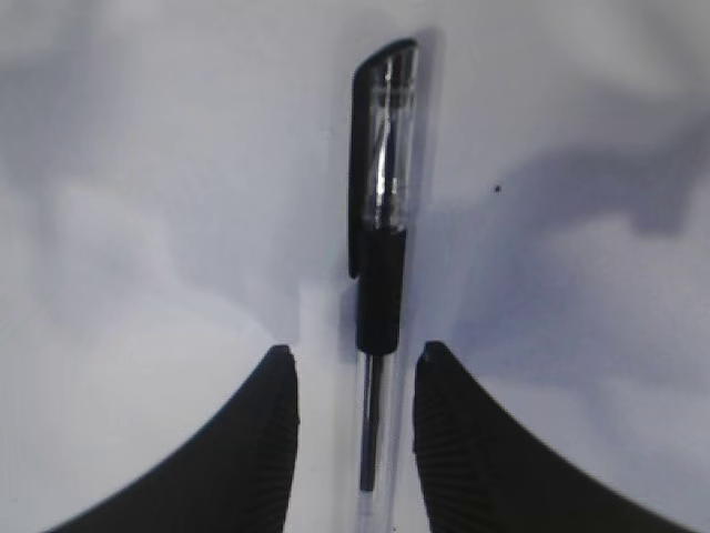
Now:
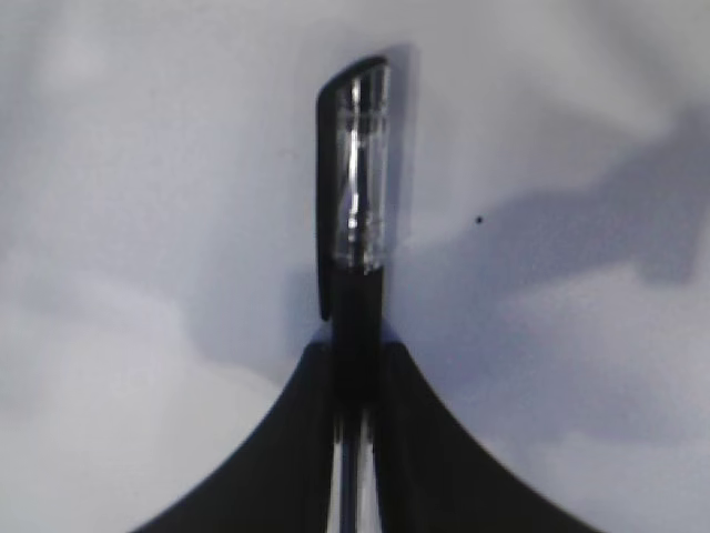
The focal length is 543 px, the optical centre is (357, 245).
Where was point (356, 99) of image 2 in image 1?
[388, 77]
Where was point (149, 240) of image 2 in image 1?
[203, 203]
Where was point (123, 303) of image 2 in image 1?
[179, 259]
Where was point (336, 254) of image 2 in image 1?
[365, 216]
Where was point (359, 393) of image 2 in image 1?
[385, 342]
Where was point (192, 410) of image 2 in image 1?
[236, 357]
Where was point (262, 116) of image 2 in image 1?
[305, 93]
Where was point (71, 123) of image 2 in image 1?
[140, 99]
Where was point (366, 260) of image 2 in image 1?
[391, 222]
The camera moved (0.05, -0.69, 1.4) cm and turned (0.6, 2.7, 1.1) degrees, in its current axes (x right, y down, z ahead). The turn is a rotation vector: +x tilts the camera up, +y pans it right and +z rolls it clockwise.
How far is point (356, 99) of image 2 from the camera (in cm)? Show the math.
In image 1: (388, 77)
Lens distortion: small
Without the rotation = (388, 77) rotated by (-0.6, -2.7, -1.1) degrees = (359, 83)
Disparity in y = 83 - 99 = -16 px
Pixels from centre = 83 - 245 = -162 px
Depth = (focal length × move down - pixels from centre × move ahead) / disparity = (543 × (-0.69) - (-162) × 1.4) / (-16) = (-374.67 - (-226.8)) / (-16) = -147.87 / (-16) = 9.2 cm
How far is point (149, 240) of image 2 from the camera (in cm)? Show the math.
In image 1: (203, 203)
Lens distortion: small
Without the rotation = (203, 203) rotated by (-0.6, -2.7, -1.1) degrees = (174, 211)
Disparity in y = 211 - 240 = -29 px
Pixels from centre = 211 - 245 = -34 px
Depth = (focal length × move down - pixels from centre × move ahead) / disparity = (543 × (-0.69) - (-34) × 1.4) / (-29) = (-374.67 - (-47.6)) / (-29) = -327.07 / (-29) = 11.3 cm
